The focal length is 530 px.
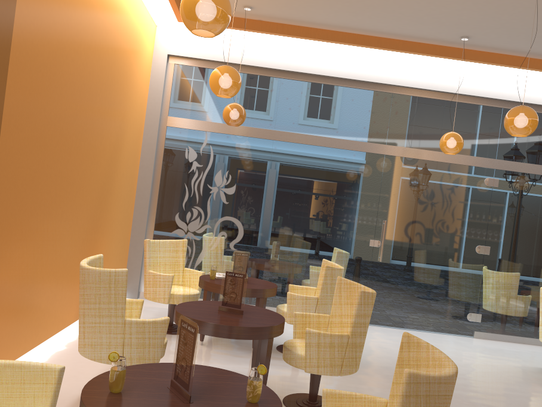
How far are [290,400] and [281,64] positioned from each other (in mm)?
4865

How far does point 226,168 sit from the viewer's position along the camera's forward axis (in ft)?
25.1

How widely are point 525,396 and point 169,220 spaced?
4956 millimetres

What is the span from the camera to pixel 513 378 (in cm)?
579

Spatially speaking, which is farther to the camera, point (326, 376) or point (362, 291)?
point (326, 376)

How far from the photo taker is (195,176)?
763 cm

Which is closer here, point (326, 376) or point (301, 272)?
point (326, 376)

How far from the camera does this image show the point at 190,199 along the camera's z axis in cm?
763

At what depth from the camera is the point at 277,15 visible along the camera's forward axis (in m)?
6.86

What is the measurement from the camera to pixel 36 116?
4029 mm

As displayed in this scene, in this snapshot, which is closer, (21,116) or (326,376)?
(21,116)

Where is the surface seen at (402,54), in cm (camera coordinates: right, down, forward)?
(183, -208, 738)

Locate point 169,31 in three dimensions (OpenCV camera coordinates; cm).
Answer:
(-144, -243, 754)

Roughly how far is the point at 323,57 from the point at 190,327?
600 cm

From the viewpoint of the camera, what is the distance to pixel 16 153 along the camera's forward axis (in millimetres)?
3772

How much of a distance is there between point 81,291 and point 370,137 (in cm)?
510

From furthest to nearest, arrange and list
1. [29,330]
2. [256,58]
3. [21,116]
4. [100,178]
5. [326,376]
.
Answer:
[256,58], [100,178], [326,376], [29,330], [21,116]

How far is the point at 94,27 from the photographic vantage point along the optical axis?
5.03m

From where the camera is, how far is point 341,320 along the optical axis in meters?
4.51

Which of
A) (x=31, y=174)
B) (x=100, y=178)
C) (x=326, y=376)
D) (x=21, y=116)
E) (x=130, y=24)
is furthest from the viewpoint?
(x=130, y=24)

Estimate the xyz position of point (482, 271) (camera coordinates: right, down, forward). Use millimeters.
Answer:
(3109, 999, 7730)

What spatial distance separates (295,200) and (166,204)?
73.1 inches

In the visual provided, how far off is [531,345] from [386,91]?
4.28m
